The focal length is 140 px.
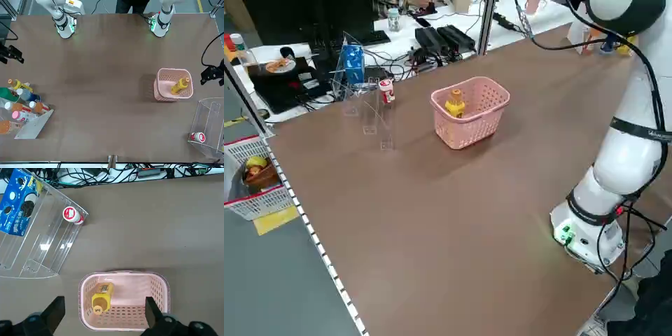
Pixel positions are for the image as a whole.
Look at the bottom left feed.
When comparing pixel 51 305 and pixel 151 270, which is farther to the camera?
pixel 151 270

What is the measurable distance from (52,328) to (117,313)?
46.6cm

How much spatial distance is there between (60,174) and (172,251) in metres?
0.61

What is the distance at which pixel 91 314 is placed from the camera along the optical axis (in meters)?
0.49

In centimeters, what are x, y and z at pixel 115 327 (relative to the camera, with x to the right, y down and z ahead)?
(1.1, 24.5, 44.1)

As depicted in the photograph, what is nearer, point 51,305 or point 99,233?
point 51,305

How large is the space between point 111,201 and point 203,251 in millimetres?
461

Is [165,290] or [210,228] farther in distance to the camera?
[210,228]

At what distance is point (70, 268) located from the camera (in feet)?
2.10

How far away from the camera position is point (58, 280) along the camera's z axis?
0.65 metres

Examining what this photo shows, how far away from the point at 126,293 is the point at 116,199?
42.0cm

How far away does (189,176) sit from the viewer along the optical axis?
59.3 cm

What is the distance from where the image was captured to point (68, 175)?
0.63 meters

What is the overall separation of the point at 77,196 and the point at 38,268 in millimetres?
379

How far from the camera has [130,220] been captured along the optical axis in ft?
2.02

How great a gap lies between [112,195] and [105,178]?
0.275 feet

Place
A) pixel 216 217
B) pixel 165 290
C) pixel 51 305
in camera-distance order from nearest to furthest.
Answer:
pixel 51 305
pixel 165 290
pixel 216 217

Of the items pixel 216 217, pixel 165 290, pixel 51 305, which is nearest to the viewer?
pixel 51 305

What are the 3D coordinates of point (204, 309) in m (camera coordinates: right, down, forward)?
(0.407, 0.252, 0.597)

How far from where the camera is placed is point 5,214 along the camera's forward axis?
0.38m

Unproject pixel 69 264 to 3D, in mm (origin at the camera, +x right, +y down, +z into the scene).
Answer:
(-196, 59, 642)

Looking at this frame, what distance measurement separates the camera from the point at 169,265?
1.987 feet

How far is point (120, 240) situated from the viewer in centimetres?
62.1
